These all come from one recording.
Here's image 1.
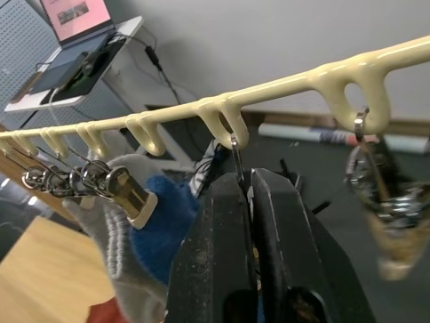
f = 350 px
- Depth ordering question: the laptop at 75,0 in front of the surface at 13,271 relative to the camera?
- no
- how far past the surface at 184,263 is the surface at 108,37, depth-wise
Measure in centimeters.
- 111.6 centimetres
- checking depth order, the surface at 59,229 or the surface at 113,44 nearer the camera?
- the surface at 59,229
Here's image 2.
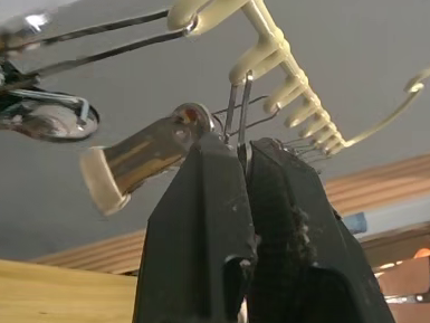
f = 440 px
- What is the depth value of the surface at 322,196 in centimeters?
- 7.7 centimetres
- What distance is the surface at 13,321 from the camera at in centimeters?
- 36.0 centimetres
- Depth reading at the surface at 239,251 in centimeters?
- 6.5 centimetres
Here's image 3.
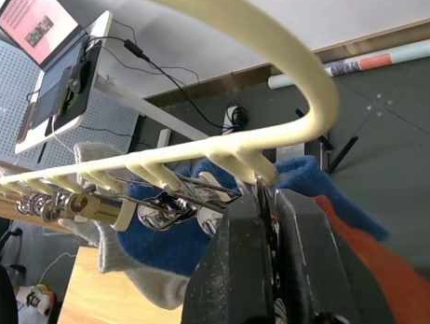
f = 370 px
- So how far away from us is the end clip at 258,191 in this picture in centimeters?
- 9.3 centimetres
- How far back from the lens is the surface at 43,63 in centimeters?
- 145.3 centimetres
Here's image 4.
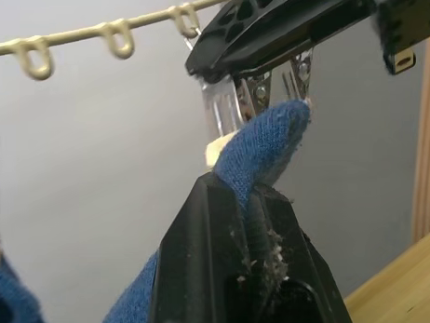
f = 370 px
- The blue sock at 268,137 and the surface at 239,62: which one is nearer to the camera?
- the blue sock at 268,137
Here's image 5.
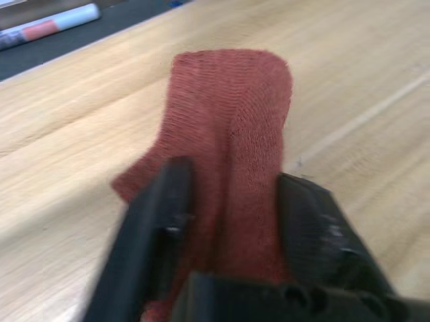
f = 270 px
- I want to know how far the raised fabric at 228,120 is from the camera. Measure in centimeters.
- 11.0 centimetres
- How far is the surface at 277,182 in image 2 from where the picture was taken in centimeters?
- 8.0 centimetres
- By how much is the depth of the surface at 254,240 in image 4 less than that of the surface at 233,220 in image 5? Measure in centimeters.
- 2.1 centimetres
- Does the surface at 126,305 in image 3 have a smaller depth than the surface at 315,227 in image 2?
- no
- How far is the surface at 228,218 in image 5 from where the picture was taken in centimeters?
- 9.5 centimetres
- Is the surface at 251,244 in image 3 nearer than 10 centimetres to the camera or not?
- yes
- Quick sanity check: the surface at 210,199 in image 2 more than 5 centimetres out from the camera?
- yes
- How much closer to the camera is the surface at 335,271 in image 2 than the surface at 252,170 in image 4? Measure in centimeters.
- 2.5 centimetres
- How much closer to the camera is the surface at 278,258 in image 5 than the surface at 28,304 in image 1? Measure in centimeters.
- 43.8 centimetres
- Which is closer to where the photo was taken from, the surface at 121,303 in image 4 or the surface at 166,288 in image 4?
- the surface at 166,288 in image 4
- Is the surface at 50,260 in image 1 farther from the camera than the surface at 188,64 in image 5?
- yes
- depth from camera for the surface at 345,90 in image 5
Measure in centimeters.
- 15.4 centimetres
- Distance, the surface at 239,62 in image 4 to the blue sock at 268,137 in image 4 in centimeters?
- 4.9 centimetres
